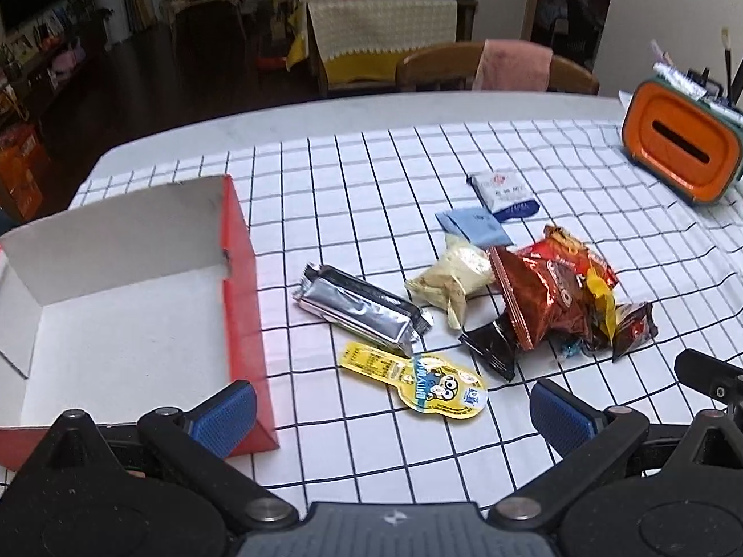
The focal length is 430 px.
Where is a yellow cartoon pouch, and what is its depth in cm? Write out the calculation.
Position in the image: (428, 384)
Edge pixels: (350, 343), (481, 410)
Size in the image = √((481 − 350)² + (410 − 343)²) = 147 px
Physical size ≈ 11.9 cm
Depth = focal length × physical size / size in the image = 430 × 11.9 / 147 = 34.8 cm
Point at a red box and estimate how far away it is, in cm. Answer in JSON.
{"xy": [121, 307], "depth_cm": 37.3}
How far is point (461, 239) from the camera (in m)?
0.389
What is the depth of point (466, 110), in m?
0.632
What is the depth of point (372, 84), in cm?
195.5
